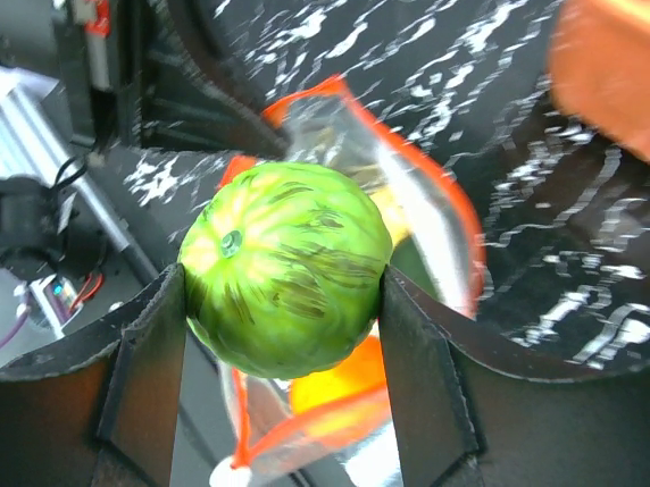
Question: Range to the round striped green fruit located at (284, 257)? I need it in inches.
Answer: About 5.0 inches from the camera.

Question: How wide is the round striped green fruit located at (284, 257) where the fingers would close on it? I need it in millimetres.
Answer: Looks like 64 millimetres.

